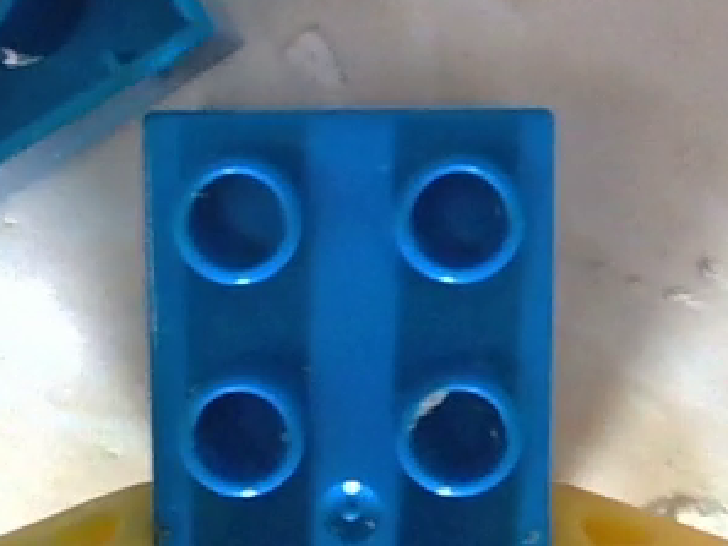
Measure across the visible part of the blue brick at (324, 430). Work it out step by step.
Real span: about 3.0 cm
Edge pixels: (155, 430), (550, 430)
Span in the image = 550 - 155 = 395 px
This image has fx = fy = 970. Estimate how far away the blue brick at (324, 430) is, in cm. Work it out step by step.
Distance from the camera = focal length * real span / span in the image = 970 * 3.0 / 395 = 7.4 cm
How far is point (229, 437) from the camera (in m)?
0.07
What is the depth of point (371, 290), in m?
0.07
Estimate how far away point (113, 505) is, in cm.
8.4
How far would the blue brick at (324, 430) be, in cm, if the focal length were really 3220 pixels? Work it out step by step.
Distance from the camera = focal length * real span / span in the image = 3220 * 3.0 / 395 = 24.5 cm
